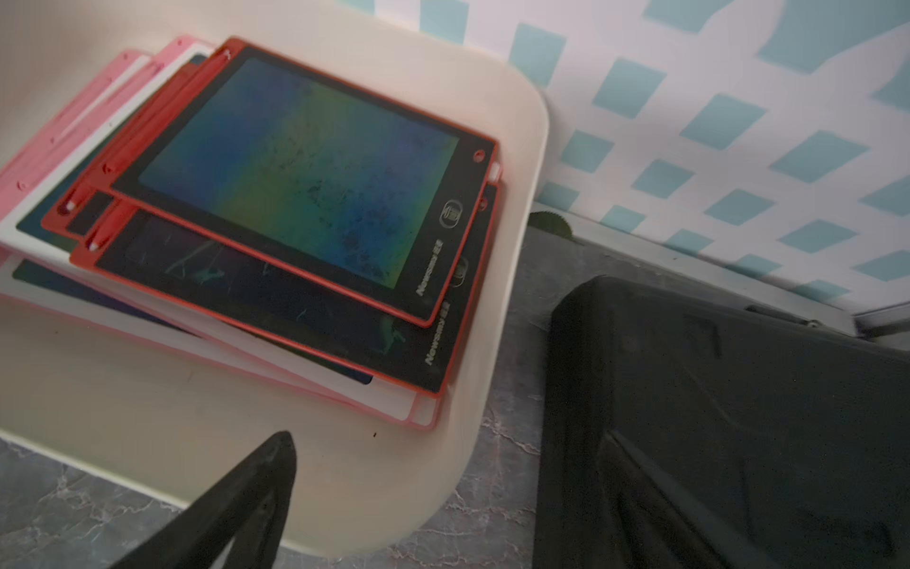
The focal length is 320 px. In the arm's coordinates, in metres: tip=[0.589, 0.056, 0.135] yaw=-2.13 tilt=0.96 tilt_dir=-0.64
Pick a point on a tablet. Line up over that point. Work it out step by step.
Tablet: pixel (333, 182)
Going straight down, the gripper lands at: (431, 458)
Error right in the image ≈ -0.072 m
Error up in the image ≈ 0.149 m
Image right, in the arm's axes = (cos(yaw), sin(yaw)) = (cos(-2.13), sin(-2.13)) = (-0.531, -0.848)
Image up, in the arm's axes = (-sin(yaw), cos(yaw)) = (0.848, -0.531)
Move = error right * image right + error up * image up = -0.072 * (-0.531, -0.848) + 0.149 * (0.848, -0.531) = (0.165, -0.018) m
Target = tip + move = (0.589, 0.056) + (0.165, -0.018) = (0.754, 0.038) m
Length of the move = sqrt(0.165^2 + (-0.018)^2) = 0.166 m
Lined up before moving (within 0.02 m)? 0.166 >= 0.02, so no
